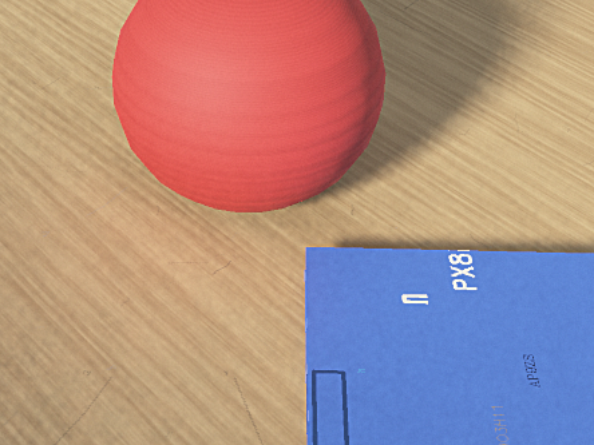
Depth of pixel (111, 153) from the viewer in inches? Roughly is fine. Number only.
16
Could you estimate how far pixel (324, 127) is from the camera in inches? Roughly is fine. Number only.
14
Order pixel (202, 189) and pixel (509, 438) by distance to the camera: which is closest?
pixel (509, 438)
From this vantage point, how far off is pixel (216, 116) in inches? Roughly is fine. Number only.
14
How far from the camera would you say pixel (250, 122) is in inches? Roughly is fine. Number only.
14
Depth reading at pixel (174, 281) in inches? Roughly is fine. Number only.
15
